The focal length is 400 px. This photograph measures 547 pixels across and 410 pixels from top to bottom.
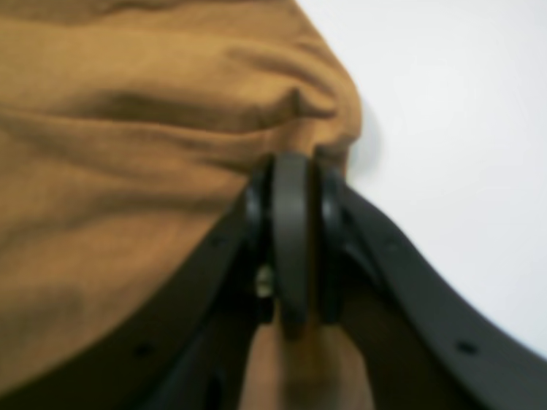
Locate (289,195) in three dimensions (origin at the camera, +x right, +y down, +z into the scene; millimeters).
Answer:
(4, -2, 95)

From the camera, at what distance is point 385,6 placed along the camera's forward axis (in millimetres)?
113

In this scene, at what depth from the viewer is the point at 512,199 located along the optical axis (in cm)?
11.9

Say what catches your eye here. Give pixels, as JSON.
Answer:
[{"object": "T-shirt", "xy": [36, 181]}]

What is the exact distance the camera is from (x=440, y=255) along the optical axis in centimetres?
11.9

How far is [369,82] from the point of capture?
0.11m

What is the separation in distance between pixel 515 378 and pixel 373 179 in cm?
7.3

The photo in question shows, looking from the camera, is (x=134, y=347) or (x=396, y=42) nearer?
(x=134, y=347)

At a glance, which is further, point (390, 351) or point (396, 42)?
point (396, 42)

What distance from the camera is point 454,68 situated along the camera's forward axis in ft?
0.38

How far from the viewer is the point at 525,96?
4.61 inches

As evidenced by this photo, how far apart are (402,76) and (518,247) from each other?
6.5 cm

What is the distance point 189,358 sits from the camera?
60 millimetres

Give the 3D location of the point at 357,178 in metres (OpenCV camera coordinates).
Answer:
(0.025, -0.008, 0.116)

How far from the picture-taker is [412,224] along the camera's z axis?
118 mm

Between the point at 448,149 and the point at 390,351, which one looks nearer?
the point at 390,351

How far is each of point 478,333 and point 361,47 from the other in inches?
3.36
